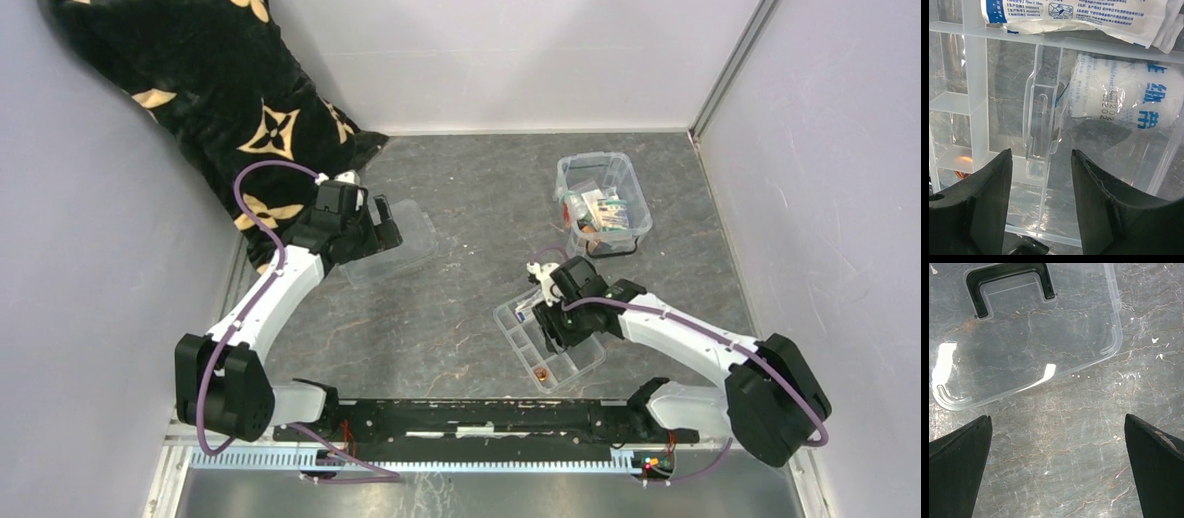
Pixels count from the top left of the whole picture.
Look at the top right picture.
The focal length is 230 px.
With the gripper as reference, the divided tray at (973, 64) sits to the left.
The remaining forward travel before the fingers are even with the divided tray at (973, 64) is 44 millimetres.
